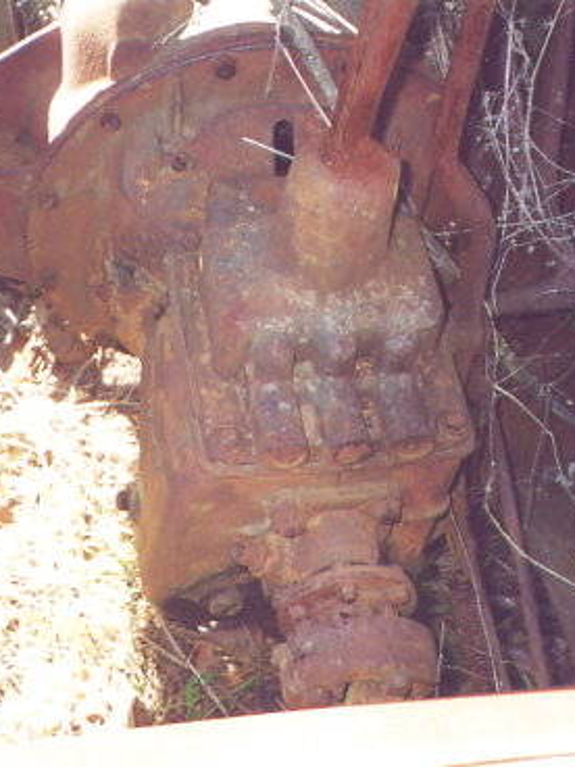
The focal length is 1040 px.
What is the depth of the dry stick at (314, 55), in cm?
187.0
